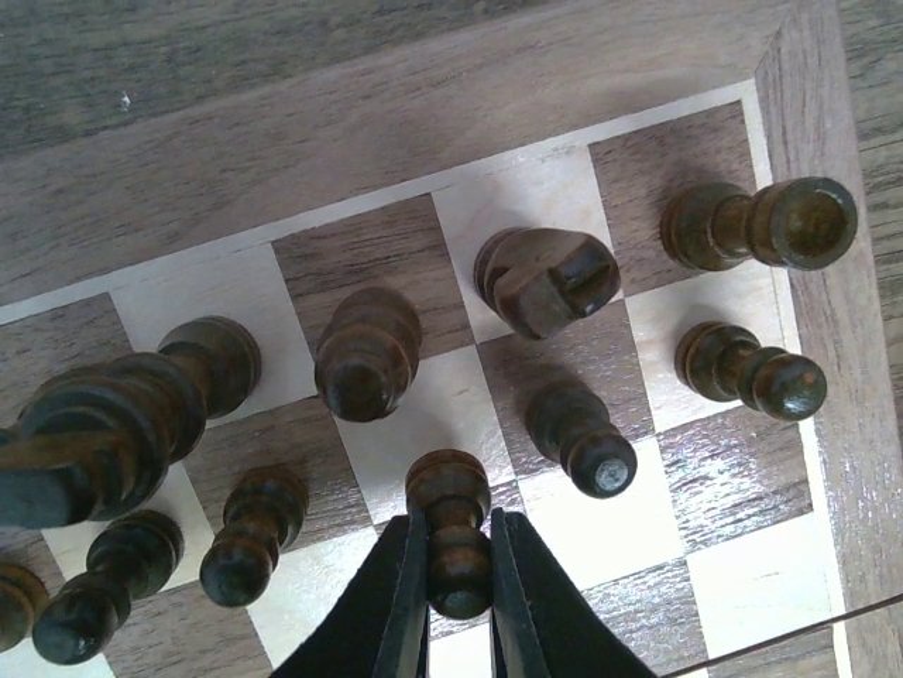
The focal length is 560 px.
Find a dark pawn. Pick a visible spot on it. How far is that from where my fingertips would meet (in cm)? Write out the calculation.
Where the fingertips would meet: at (460, 545), depth ≈ 9.5 cm
Dark pawn: at (725, 366), depth ≈ 9.9 cm
Ahead = object depth - fingertip depth = 9.9 - 9.5 = 0.4 cm
Right of the fingertips ≈ 4.8 cm
Down from the fingertips ≈ -3.1 cm
Distance = sqrt(ahead^2 + right^2 + down^2) = sqrt(0.4^2 + 4.8^2 + (-3.1)^2) = 5.7 cm
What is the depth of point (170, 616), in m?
0.113
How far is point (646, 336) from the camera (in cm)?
11.0
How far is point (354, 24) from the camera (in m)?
0.117
